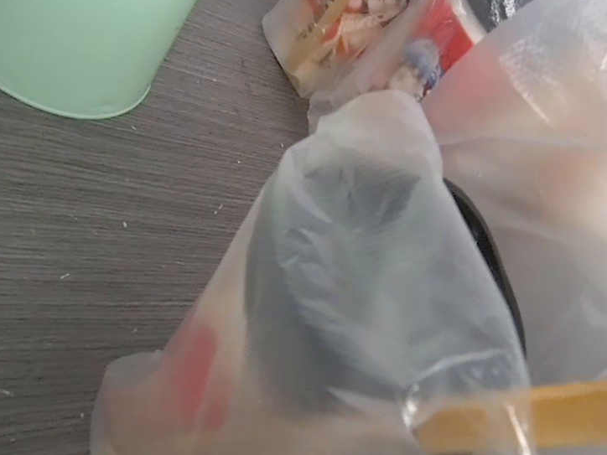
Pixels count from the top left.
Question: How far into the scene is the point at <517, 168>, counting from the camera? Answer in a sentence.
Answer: The point at <517, 168> appears at a camera distance of 17.2 cm.

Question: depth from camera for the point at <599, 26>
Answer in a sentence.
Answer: From the viewpoint of this photo, the point at <599, 26> is 15.5 cm away.

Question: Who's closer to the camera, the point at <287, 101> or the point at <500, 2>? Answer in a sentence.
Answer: Of the point at <287, 101> and the point at <500, 2>, the one in front from the camera's view is the point at <500, 2>.

